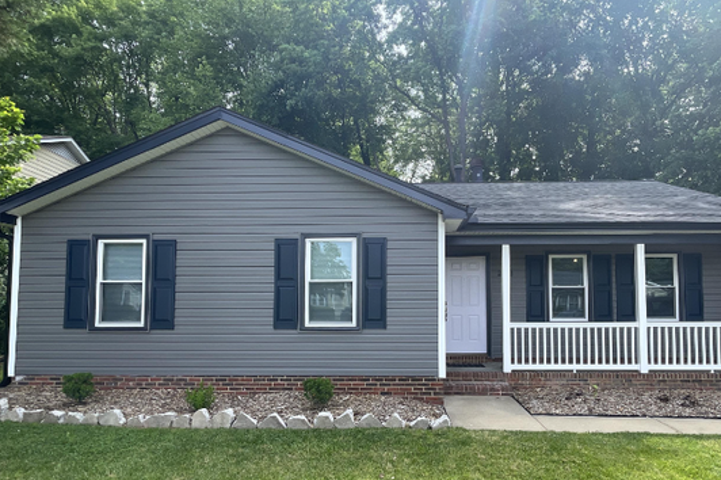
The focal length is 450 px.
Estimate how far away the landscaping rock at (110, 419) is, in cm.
540.8
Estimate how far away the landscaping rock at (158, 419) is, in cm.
532.8
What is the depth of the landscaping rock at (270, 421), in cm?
523.8
